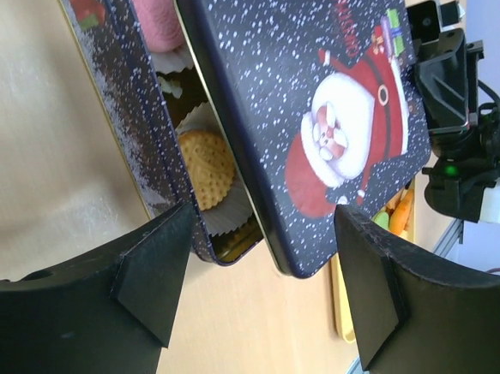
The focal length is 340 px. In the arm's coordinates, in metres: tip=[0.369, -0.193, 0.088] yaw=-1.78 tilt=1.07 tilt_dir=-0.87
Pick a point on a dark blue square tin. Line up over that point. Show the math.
Dark blue square tin: at (129, 127)
Spot straight below the gripper: (170, 190)
Gap right in the picture ≈ -0.033 m
Gap up in the picture ≈ 0.037 m
Picture right, in the arm's axes = (cos(yaw), sin(yaw)) = (cos(-1.78), sin(-1.78)) = (-0.208, -0.978)
Picture up, in the arm's axes = (-sin(yaw), cos(yaw)) = (0.978, -0.208)
Move = gap right · picture right + gap up · picture up = -0.033 · (-0.208, -0.978) + 0.037 · (0.978, -0.208) = (0.043, 0.025) m
New position = tip + move = (0.369, -0.193) + (0.043, 0.025) = (0.412, -0.168) m
Length of the move = √(0.043² + 0.025²) = 0.050 m
Lined up already (within 0.02 m)? 0.050 ≥ 0.02, so no
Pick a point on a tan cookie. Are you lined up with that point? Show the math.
Tan cookie: at (207, 168)
Spot straight below the gripper: (170, 190)
Gap right in the picture ≈ 0.014 m
Gap up in the picture ≈ 0.013 m
Picture right, in the arm's axes = (cos(yaw), sin(yaw)) = (cos(-1.78), sin(-1.78)) = (-0.208, -0.978)
Picture up, in the arm's axes = (-sin(yaw), cos(yaw)) = (0.978, -0.208)
Move = gap right · picture right + gap up · picture up = 0.014 · (-0.208, -0.978) + 0.013 · (0.978, -0.208) = (0.010, -0.016) m
New position = tip + move = (0.369, -0.193) + (0.010, -0.016) = (0.379, -0.209) m
Length of the move = √(0.010² + (-0.016)²) = 0.019 m
Lined up (within 0.02 m)? 0.019 < 0.02, so yes
